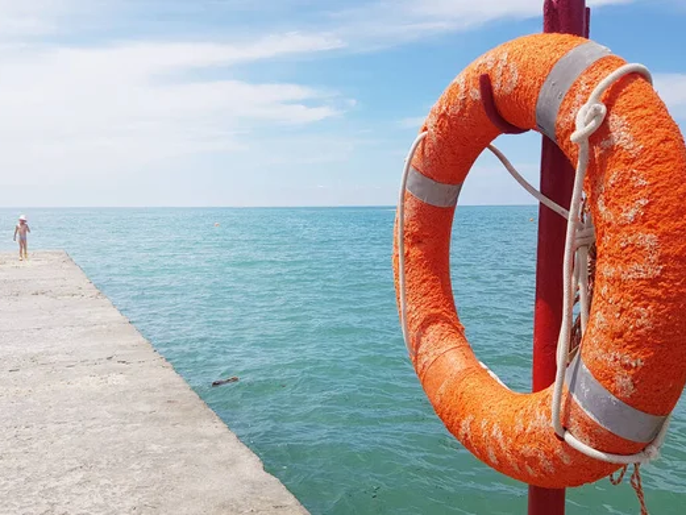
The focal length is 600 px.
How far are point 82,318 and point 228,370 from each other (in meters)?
2.64

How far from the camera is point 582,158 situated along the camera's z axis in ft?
6.40

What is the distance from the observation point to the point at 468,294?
19.7 metres

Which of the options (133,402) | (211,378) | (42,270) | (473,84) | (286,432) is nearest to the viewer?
(473,84)

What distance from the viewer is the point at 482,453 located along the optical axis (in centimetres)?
230

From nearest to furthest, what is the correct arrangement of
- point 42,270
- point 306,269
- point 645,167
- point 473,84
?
point 645,167 < point 473,84 < point 42,270 < point 306,269

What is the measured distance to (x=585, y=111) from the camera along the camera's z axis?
1918mm

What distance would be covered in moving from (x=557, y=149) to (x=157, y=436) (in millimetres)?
3253

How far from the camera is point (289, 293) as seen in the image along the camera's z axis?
65.4ft

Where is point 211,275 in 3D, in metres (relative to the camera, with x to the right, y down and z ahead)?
(-5.47, 0.77, 24.62)

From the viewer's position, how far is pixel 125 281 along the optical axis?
22.3 meters

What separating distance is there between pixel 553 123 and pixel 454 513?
13.8ft

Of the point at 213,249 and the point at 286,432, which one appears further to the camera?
the point at 213,249

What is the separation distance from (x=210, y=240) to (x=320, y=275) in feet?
99.7

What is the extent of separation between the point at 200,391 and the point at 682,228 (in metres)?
7.74

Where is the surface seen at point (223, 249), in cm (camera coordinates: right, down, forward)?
(-847, -55, 4195)

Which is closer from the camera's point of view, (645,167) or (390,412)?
(645,167)

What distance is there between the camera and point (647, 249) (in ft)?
5.79

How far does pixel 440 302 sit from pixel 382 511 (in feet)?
10.6

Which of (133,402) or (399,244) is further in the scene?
(133,402)

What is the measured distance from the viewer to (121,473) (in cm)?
363

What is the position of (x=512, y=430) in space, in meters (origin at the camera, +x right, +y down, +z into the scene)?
(0.61, 0.62, 2.17)

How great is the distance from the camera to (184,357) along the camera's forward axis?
10.8 meters
